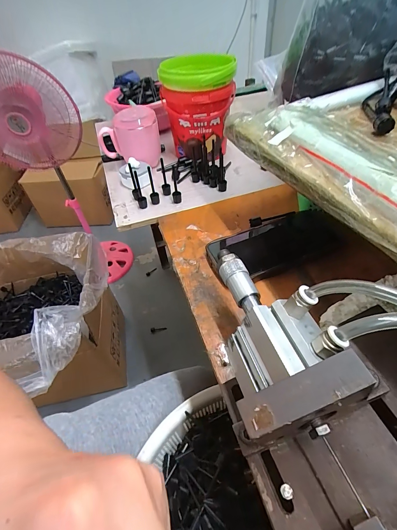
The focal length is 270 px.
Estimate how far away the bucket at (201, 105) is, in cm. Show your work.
Edge pixels: (189, 54), (189, 156)
Actual size ~ 19.3 cm
Size in pixels = 156 - 54 = 102 px
Depth = focal length * actual size / size in pixels = 270 * 19.3 / 102 = 51.1 cm
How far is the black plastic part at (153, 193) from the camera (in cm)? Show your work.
Edge pixels: (149, 166), (156, 205)
Actual size ~ 6.4 cm
Size in pixels = sqrt((156 - 149)**2 + (205 - 166)**2) = 40 px
Depth = focal length * actual size / size in pixels = 270 * 6.4 / 40 = 43.2 cm
